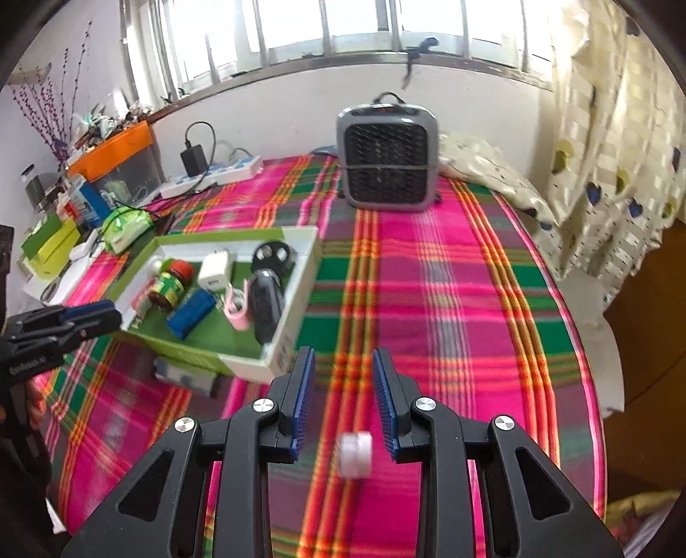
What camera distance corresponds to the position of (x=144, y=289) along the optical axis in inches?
9.79

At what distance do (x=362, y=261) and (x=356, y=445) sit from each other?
0.578ft

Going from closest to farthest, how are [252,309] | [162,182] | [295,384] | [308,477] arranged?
[295,384]
[308,477]
[252,309]
[162,182]

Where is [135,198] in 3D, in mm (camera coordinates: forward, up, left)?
(527, 242, 560)

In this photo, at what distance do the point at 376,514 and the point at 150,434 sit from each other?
183mm

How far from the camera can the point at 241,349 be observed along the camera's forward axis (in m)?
0.20

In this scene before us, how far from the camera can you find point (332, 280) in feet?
0.81

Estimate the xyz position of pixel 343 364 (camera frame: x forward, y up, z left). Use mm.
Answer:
(187, -55, -2)

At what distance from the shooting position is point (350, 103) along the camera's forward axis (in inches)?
17.48

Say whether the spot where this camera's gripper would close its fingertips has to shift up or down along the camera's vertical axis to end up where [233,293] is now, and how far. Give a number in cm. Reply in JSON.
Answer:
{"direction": "up", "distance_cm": 3.2}

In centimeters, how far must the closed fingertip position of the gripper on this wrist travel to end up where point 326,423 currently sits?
6.1

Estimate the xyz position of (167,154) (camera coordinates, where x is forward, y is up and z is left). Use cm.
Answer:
(56.6, 38.2, 49.8)

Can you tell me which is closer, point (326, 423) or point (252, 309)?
point (326, 423)

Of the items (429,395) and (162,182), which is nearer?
(429,395)

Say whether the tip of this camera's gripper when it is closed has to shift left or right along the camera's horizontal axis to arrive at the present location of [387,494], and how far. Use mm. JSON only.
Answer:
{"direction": "right", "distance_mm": 26}

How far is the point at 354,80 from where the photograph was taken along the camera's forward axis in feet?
1.33

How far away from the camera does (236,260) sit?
11.17 inches

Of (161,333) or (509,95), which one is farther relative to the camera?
(509,95)

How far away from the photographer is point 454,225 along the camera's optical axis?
29.1 cm

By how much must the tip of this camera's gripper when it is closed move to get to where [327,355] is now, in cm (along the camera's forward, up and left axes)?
(6.4, -1.4, 1.2)

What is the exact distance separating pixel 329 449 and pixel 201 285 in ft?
0.65

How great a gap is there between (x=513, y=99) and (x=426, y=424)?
23.93 inches

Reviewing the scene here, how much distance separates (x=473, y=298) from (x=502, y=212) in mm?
183

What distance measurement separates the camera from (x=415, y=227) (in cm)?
29.5

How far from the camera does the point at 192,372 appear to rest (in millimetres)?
182

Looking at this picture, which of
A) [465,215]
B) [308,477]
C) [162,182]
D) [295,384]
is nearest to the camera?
[295,384]

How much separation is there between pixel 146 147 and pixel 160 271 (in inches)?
22.48
